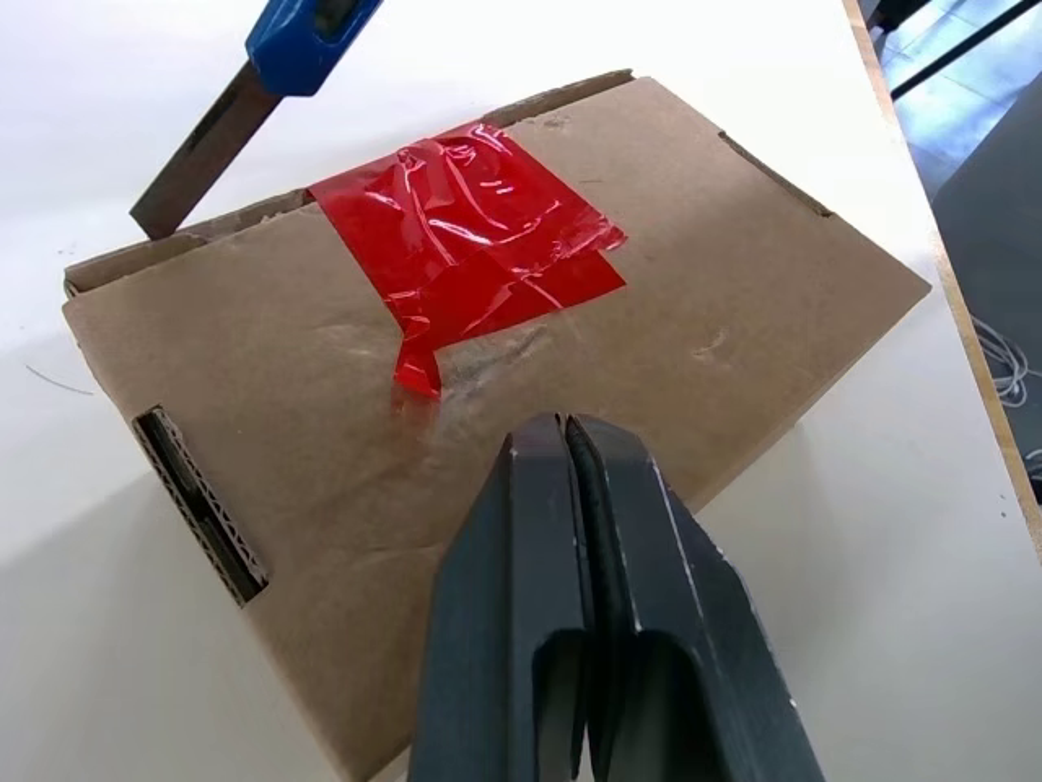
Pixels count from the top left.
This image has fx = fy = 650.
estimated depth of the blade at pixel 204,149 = 12.3 centimetres.
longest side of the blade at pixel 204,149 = 3.8 centimetres.
